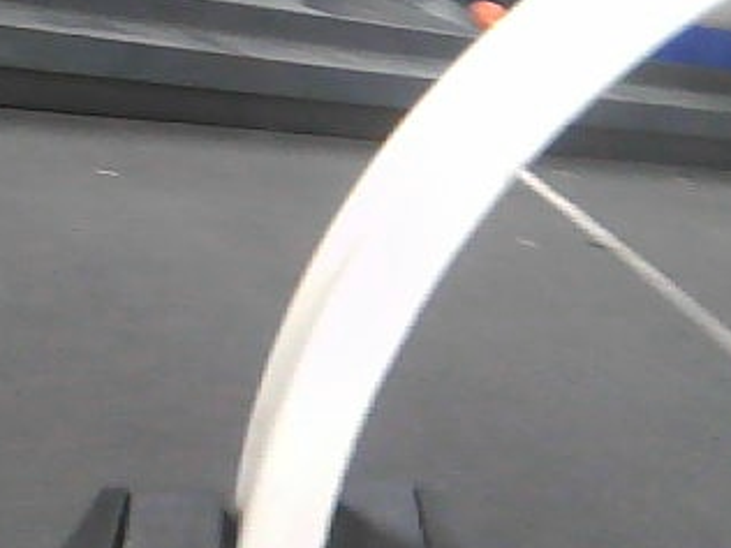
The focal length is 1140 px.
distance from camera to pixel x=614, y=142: 1.431 metres
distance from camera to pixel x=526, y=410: 0.848 metres
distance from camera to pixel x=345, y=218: 0.109 metres
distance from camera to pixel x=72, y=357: 0.721 metres
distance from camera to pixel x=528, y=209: 1.211 metres
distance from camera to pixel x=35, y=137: 0.983 metres
